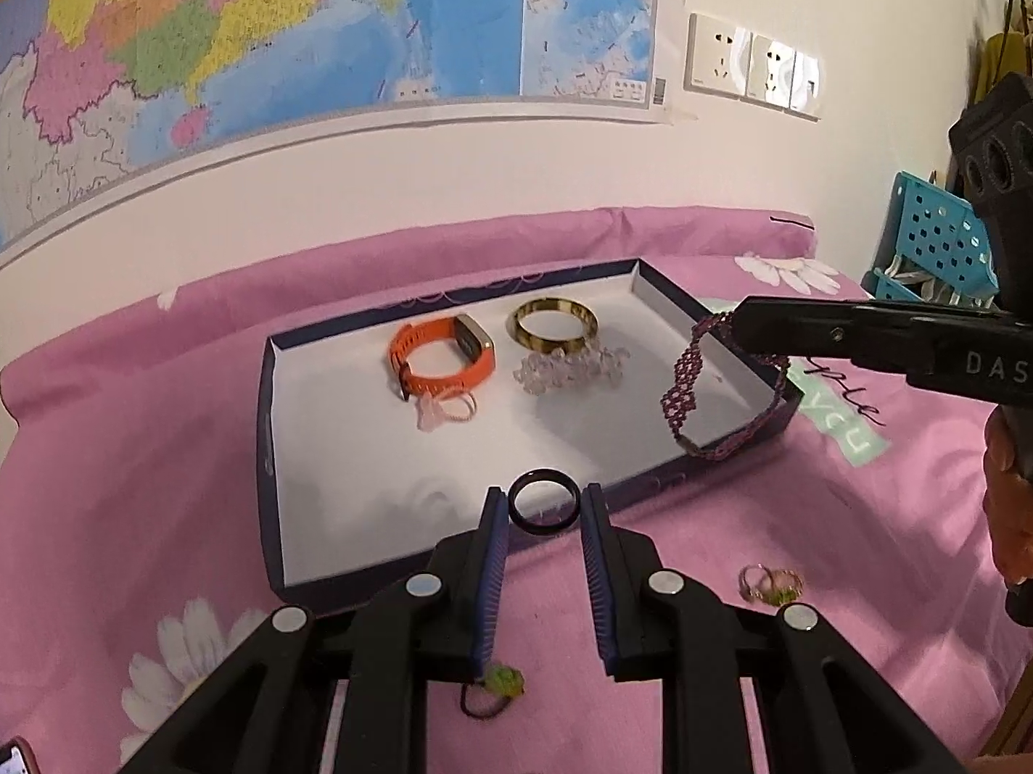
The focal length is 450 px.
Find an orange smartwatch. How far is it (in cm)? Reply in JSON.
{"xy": [474, 342], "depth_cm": 27.7}
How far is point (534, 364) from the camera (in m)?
0.284
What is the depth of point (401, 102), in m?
0.289
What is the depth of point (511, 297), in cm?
32.7
